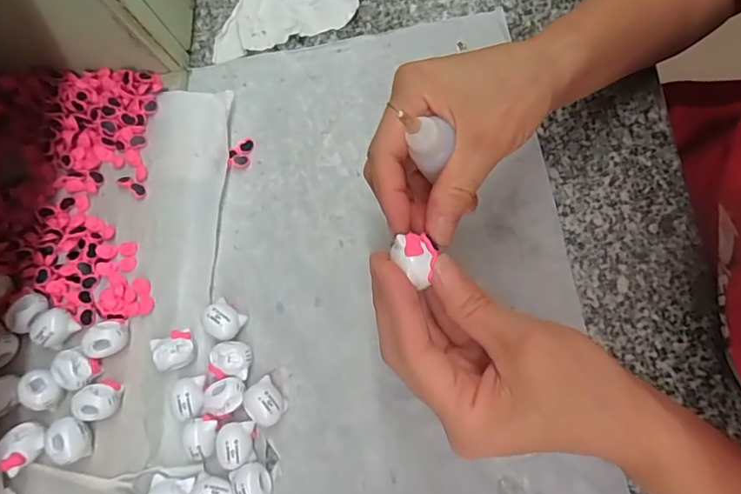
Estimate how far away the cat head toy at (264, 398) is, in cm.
30.3
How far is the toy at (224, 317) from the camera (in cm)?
32.0
